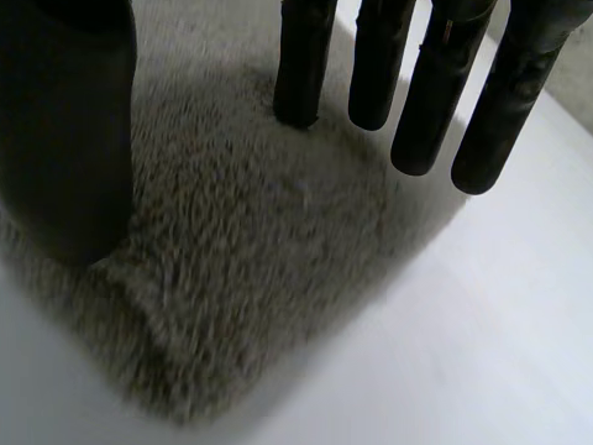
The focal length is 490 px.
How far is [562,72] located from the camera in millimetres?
639

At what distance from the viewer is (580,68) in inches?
24.66

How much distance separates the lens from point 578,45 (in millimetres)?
619

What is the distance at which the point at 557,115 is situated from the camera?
23.62 inches

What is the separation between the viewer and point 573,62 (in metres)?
0.628
